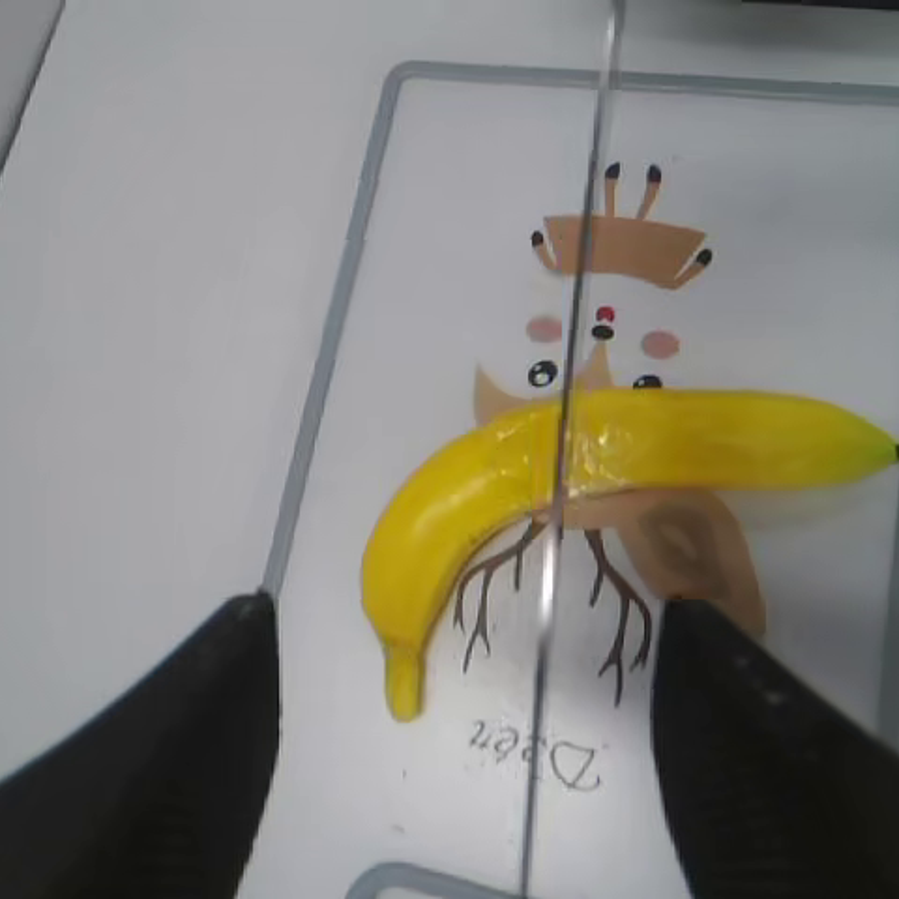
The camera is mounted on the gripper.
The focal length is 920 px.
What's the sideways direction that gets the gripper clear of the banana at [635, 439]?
Left.

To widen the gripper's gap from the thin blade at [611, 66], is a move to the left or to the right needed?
Left.

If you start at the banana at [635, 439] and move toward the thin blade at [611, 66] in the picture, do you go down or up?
Up.

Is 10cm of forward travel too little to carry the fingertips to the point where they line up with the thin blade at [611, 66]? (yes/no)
Yes.

